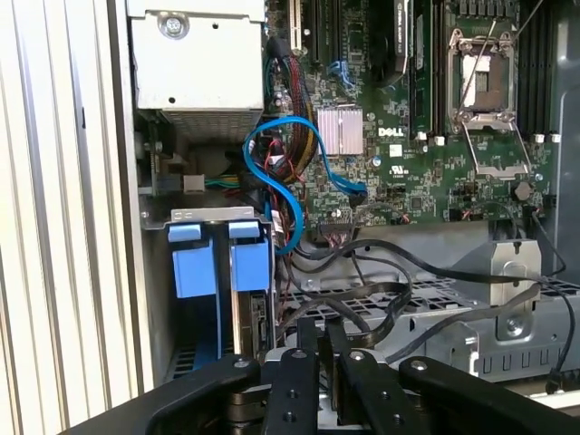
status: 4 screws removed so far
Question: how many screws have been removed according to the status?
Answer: the status says 4 screws have been removed.

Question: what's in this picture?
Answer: the inside of a dell computer with a green motherboard, blue and black cables and blue drive brackets, with a black gripper at the bottom and a ridged pale surface on the left.

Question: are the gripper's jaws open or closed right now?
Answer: nearly closed

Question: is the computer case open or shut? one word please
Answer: open

Question: I want to know how far the motherboard near (x=427, y=171) is from the camera.
Answer: About 36.4 centimeters.

